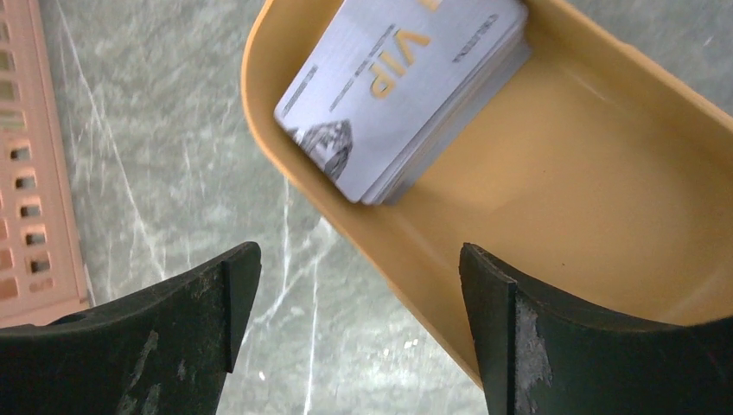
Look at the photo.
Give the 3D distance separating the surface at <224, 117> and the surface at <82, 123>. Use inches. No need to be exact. Just about 6 inches.
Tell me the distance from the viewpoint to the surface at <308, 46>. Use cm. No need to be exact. 16 centimetres from the camera.
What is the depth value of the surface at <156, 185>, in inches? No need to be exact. It's roughly 10 inches from the lens.
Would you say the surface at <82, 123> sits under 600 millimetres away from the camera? yes
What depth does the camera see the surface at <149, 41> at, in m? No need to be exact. I'd estimate 0.23 metres.
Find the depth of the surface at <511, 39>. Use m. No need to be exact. It's about 0.13 metres away.
